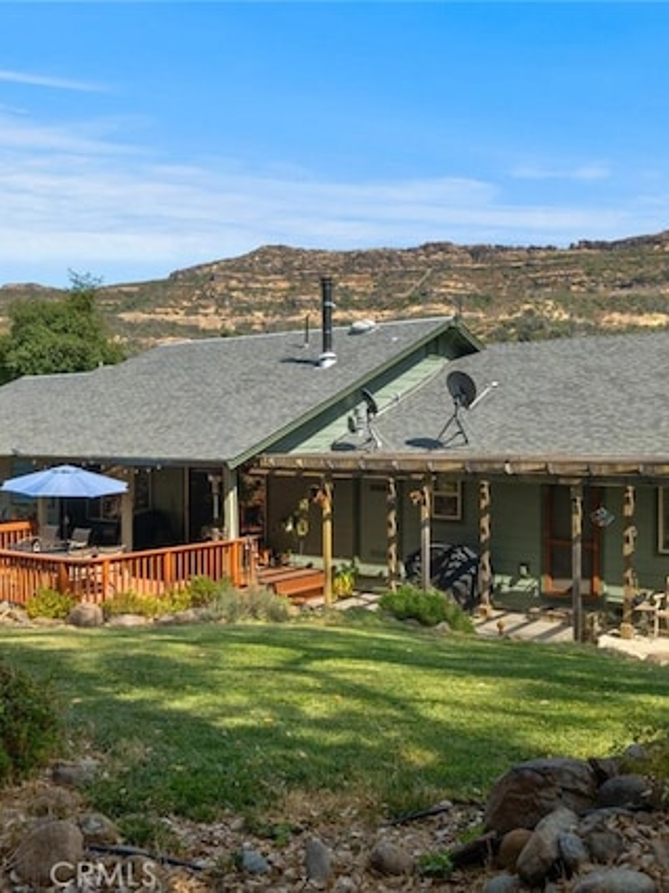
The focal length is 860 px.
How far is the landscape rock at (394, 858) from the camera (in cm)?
381.4
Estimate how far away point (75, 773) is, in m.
4.754
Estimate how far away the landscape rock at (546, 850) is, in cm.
338.7
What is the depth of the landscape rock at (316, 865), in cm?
380.1
